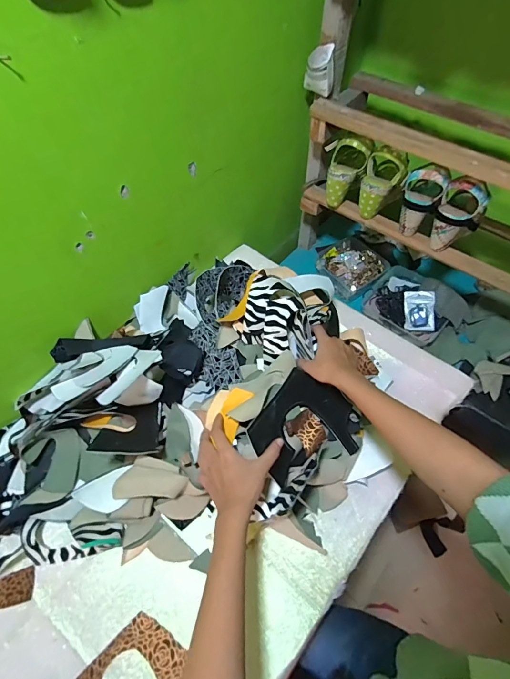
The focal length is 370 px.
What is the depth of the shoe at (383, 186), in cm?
81.0
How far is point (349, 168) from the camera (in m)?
0.800
